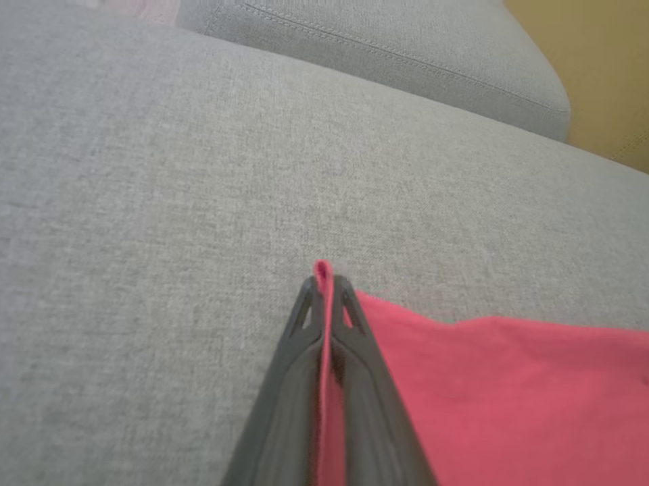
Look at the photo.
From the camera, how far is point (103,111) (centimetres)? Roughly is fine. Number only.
14
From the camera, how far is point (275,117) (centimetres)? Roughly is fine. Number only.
17
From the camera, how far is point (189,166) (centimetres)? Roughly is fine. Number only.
13
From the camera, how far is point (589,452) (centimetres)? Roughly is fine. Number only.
11
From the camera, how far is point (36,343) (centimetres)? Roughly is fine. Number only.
8
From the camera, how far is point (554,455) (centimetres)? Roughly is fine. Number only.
10
